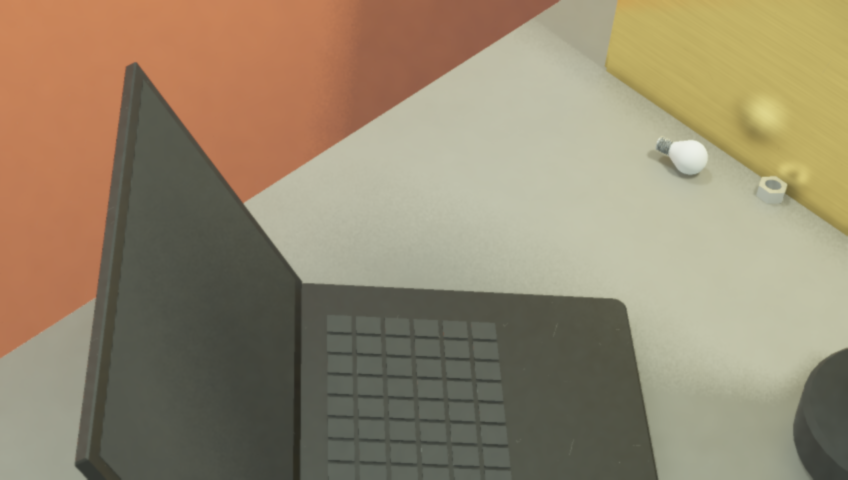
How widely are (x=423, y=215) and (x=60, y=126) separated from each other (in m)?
0.321

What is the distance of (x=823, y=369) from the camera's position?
4.087ft

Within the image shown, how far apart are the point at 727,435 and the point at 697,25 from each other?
353 mm

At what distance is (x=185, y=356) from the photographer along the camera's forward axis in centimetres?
107.1

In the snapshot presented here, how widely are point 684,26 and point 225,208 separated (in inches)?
16.80

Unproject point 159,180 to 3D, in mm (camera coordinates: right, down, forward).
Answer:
(-155, -35, 1134)

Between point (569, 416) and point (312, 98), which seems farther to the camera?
point (312, 98)

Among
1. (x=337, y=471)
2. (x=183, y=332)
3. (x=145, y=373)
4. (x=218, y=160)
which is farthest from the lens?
(x=218, y=160)

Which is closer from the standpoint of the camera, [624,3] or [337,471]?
[337,471]

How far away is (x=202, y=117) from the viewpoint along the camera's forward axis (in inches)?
65.52

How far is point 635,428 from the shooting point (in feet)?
3.999

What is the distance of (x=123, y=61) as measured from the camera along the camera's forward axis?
5.046 ft

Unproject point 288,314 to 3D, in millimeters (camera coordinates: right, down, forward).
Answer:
(-87, 48, 1244)

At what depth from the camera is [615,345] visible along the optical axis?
1277mm

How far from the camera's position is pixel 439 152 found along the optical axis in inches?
56.64

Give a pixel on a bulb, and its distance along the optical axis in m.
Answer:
(684, 154), 1.434 m

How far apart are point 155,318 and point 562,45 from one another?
1.991 feet

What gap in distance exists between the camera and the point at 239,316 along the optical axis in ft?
3.826
